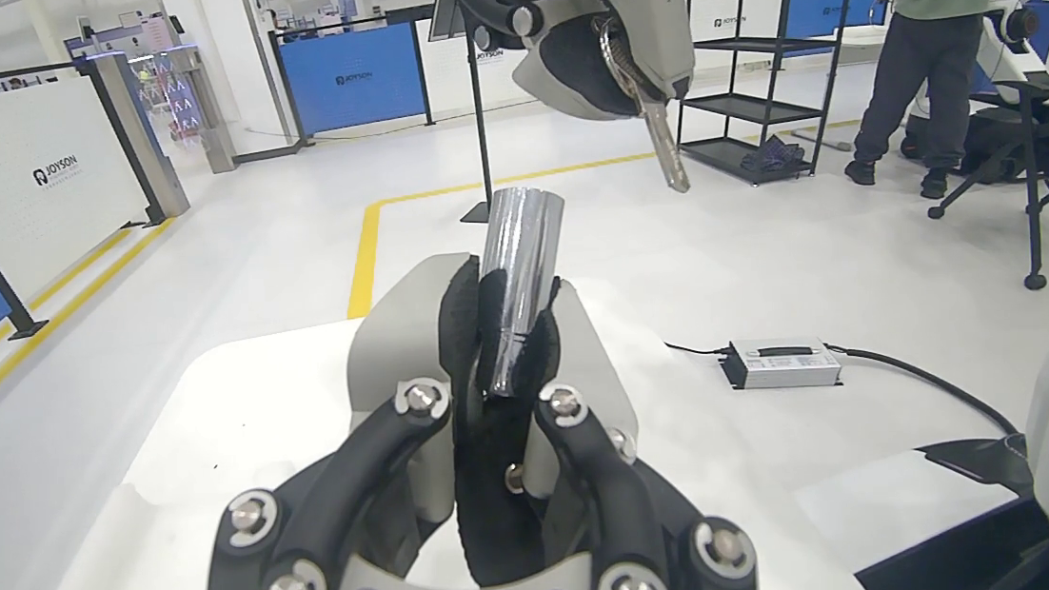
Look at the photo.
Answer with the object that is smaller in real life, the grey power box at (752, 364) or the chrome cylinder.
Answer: chrome cylinder
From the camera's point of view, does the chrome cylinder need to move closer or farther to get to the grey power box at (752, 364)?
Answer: farther
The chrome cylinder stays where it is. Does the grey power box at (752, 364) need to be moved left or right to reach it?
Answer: left
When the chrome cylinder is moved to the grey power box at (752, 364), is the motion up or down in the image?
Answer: down
